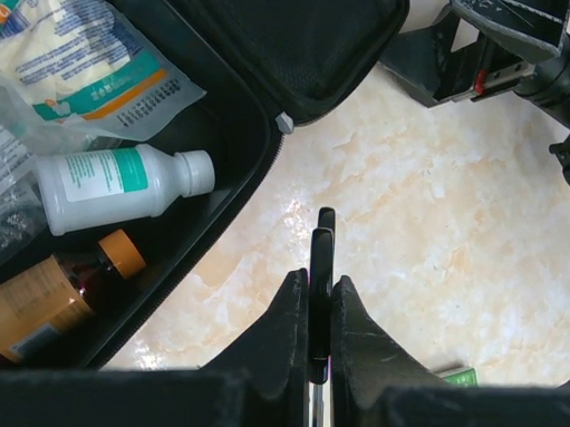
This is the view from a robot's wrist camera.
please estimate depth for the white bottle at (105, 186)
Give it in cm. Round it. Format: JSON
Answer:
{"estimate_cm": 27}
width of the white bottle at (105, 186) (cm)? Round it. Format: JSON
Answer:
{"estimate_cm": 4}
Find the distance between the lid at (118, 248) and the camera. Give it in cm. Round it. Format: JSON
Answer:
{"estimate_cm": 27}
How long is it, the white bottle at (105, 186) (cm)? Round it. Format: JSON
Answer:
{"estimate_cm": 10}
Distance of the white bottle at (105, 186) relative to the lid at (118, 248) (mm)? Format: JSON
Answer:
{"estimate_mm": 35}
